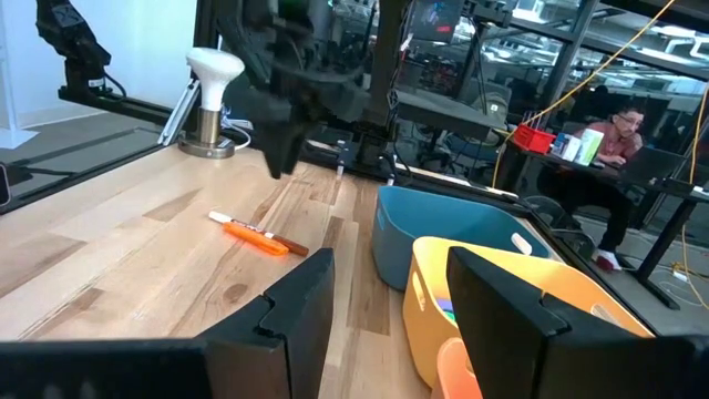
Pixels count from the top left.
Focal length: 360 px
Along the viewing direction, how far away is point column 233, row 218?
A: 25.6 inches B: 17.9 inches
B
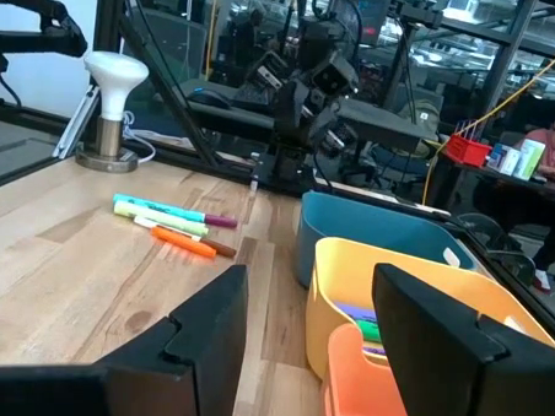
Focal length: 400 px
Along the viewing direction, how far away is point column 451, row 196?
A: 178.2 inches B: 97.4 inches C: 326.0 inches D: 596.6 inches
B
